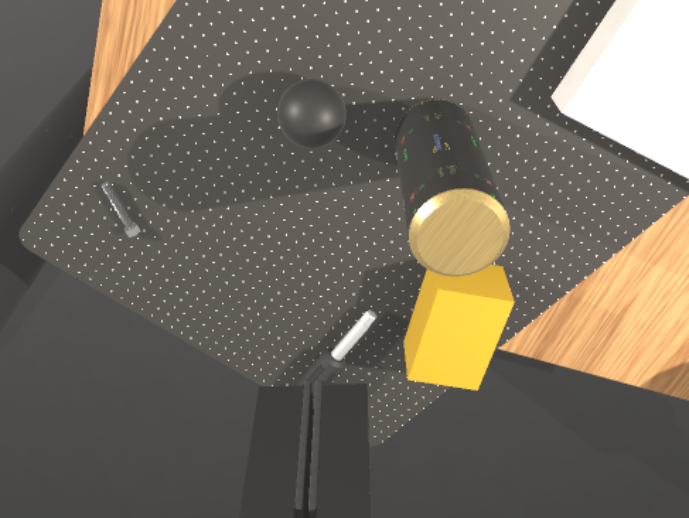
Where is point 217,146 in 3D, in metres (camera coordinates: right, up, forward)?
(-0.086, 0.076, 0.488)

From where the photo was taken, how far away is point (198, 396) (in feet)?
5.054

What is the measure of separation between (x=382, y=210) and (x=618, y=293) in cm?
20.1

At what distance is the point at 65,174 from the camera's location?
19.67 inches

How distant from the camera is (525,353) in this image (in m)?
0.587

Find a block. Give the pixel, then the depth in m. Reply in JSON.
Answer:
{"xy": [457, 327], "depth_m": 0.514}

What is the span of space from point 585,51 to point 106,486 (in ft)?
5.208

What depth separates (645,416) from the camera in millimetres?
1576

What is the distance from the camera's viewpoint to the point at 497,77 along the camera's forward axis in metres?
0.461

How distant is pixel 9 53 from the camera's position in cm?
114.1

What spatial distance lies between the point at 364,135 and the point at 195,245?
15.1cm

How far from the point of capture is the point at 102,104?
47.2cm

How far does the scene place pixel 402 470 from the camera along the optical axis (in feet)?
5.479

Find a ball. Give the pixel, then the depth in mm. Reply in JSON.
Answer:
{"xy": [311, 113], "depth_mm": 432}

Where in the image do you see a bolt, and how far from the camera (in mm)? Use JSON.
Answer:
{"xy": [120, 211], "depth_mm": 507}

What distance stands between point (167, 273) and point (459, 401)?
43.94 inches

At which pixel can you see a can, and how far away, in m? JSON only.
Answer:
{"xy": [449, 191], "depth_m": 0.360}

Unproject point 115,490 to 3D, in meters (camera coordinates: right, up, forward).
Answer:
(-0.547, -0.553, 1.705)

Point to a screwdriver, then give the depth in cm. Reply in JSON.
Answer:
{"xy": [334, 357], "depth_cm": 56.8}
